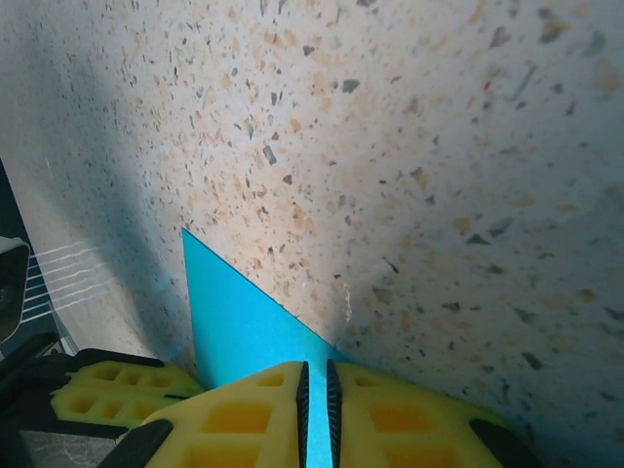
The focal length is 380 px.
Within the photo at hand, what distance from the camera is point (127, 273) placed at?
0.700ft

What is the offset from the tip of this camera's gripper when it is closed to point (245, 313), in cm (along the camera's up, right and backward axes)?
(1.1, -2.3, -2.8)

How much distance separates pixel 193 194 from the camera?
0.402ft

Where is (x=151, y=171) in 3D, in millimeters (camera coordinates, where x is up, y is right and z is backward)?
(25, -60, -142)

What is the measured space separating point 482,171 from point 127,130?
0.14m

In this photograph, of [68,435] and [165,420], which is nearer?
[165,420]

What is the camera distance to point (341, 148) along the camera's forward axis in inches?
2.81

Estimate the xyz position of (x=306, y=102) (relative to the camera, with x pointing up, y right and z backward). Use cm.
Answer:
(2.6, -0.1, -7.4)

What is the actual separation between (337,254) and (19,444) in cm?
14.0

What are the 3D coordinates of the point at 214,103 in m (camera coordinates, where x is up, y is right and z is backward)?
(0.035, -0.026, -0.098)

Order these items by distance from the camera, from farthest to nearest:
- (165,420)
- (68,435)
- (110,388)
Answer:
(110,388) > (68,435) > (165,420)

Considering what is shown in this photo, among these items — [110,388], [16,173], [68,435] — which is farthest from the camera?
[16,173]

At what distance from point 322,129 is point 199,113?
4.8 centimetres

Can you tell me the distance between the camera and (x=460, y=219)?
0.06 metres

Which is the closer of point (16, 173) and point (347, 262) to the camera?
point (347, 262)

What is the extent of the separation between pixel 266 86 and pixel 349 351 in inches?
2.44

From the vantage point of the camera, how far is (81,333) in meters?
0.47

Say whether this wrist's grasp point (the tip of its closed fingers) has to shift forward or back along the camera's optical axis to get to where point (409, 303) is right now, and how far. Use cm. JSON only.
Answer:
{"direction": "back", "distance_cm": 2.2}

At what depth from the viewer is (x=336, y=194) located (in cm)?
7.6

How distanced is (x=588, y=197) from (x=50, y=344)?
231 millimetres

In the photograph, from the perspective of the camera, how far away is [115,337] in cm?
30.3

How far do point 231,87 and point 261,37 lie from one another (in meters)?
0.02

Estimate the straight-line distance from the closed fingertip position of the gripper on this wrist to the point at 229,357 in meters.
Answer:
0.06

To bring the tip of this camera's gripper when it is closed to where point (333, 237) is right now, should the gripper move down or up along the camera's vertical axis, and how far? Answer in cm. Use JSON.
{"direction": "up", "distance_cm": 3.5}

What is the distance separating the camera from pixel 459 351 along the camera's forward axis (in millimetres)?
66

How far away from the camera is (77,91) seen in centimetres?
17.9
